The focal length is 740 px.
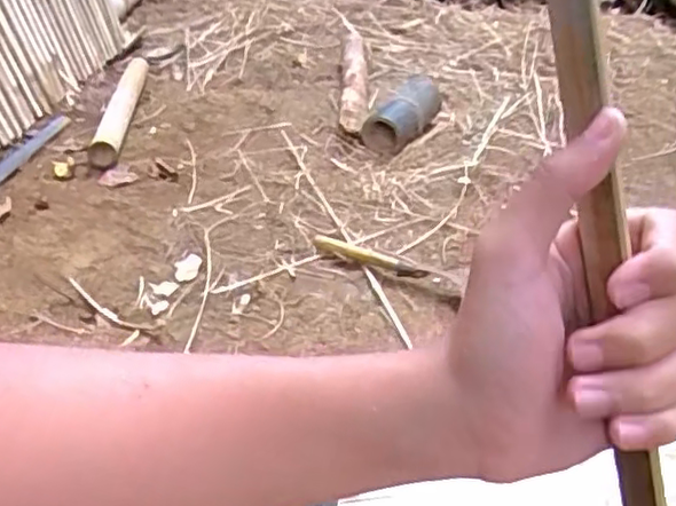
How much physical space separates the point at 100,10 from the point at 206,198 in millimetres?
1160

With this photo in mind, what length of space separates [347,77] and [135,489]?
1.664m

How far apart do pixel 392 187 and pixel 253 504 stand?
1169 mm

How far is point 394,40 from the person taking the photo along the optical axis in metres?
2.209

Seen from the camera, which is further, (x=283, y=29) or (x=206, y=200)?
(x=283, y=29)

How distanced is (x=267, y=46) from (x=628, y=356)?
81.97 inches

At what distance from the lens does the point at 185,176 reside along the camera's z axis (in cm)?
154.1

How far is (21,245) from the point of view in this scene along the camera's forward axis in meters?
1.297

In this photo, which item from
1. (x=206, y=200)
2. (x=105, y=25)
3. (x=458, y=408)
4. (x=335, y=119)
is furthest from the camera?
(x=105, y=25)

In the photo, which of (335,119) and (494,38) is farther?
(494,38)

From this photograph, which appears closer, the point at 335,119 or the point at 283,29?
the point at 335,119

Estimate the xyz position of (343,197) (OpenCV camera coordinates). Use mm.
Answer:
(10, -107, 1432)

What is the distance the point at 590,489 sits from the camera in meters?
0.796

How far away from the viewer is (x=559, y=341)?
263 millimetres

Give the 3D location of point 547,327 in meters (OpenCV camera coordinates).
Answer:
(0.074, 0.026, 0.261)

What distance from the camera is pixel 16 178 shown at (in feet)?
4.928

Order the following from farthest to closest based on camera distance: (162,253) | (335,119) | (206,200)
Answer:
1. (335,119)
2. (206,200)
3. (162,253)

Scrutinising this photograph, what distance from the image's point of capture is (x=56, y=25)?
201.0 centimetres

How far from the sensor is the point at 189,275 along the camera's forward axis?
48.42 inches

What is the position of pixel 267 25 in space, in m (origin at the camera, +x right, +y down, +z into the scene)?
(-0.217, -0.700, 2.287)

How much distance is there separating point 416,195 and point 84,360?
3.784 ft

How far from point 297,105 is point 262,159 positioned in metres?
0.267

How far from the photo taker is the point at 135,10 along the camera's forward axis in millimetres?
2709
